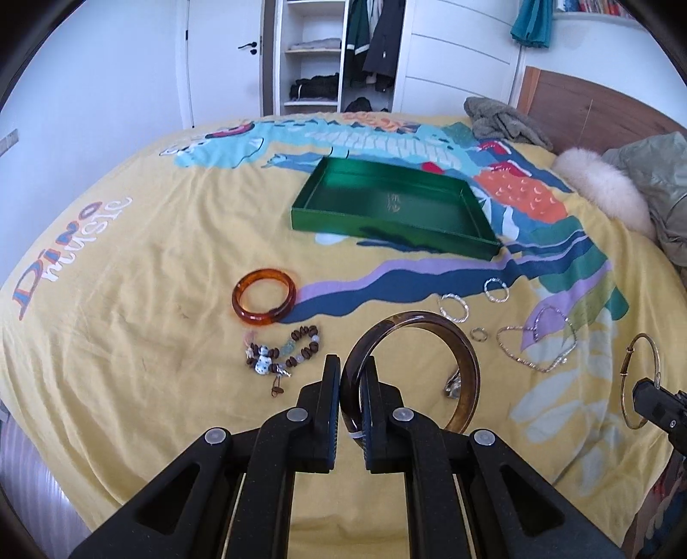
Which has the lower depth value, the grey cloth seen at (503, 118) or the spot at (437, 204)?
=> The spot at (437, 204).
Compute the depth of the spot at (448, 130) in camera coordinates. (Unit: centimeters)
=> About 88.3 centimeters.
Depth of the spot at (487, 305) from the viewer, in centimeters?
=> About 30.6 centimeters.
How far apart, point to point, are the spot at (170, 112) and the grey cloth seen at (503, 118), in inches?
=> About 98.5 inches.
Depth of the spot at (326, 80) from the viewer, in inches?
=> About 50.7 inches.
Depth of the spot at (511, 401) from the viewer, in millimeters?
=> About 219 millimeters.
